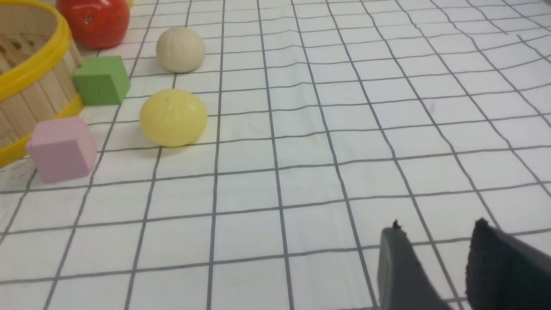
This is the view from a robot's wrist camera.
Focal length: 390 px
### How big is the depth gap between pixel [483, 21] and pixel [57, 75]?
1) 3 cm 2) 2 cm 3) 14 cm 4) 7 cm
3

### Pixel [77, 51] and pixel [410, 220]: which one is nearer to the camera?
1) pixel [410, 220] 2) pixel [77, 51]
1

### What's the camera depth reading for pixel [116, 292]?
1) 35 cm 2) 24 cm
2

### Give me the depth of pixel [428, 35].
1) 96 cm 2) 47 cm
2

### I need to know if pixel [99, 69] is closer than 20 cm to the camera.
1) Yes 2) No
2

